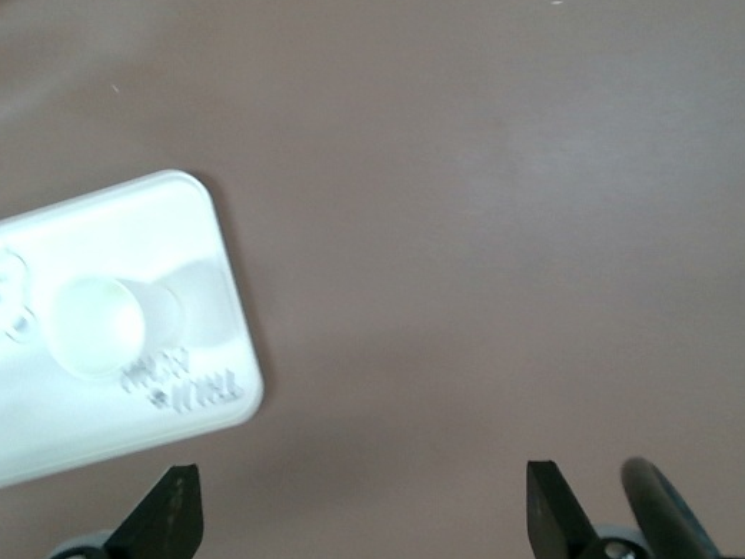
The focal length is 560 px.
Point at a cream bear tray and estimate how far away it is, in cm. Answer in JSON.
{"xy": [96, 339], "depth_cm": 44.1}
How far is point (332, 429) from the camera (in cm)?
47.0
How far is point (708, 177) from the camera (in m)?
0.440
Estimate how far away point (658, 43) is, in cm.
44.1
